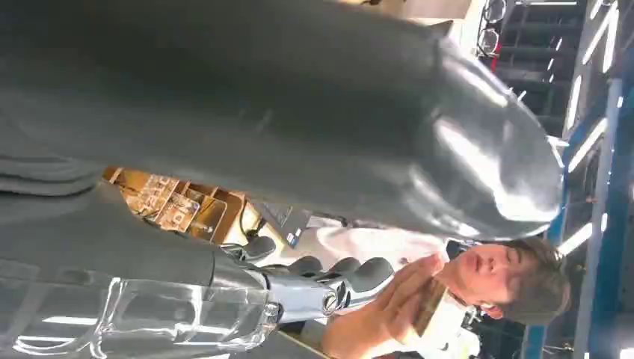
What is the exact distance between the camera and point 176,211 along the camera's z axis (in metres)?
0.28

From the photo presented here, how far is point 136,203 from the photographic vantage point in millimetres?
263
